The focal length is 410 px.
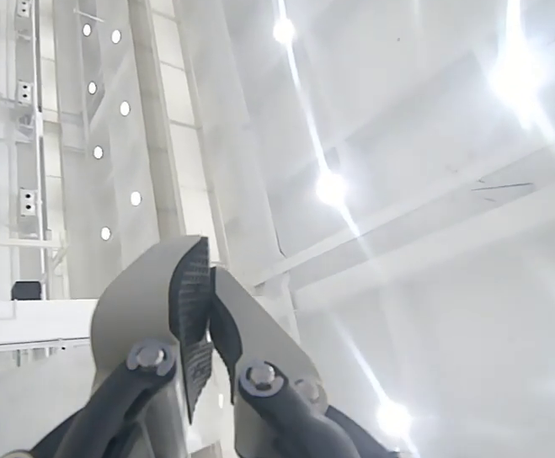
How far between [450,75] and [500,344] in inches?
163.67

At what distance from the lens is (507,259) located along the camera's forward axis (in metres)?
6.211

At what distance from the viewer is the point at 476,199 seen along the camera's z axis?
6.630 m

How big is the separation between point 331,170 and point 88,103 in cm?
649.0

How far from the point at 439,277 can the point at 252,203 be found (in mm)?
3997

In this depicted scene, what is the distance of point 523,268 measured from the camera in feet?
19.853

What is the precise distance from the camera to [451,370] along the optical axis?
21.262 feet

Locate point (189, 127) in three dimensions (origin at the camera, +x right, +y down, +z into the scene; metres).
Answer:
(-2.011, -2.354, 9.367)

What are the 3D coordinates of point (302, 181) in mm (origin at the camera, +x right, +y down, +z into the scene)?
(505, -962, 8622)

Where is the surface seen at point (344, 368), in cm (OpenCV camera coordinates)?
(127.3, 262.5, 763.2)

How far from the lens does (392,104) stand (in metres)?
7.516

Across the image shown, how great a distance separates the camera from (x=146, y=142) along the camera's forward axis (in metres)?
9.275

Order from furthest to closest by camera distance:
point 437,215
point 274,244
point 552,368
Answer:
point 274,244 > point 437,215 > point 552,368

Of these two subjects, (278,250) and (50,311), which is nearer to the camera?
(50,311)

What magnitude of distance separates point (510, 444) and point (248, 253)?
560.4 centimetres

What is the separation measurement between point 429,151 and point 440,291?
227.1 centimetres

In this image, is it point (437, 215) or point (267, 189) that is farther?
point (267, 189)

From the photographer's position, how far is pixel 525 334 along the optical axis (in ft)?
19.359

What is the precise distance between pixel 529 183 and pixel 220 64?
653.4 cm

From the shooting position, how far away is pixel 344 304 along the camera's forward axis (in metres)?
7.829

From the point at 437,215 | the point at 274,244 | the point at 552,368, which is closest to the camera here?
the point at 552,368

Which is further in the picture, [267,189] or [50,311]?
[267,189]

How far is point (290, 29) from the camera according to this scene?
899.2 cm
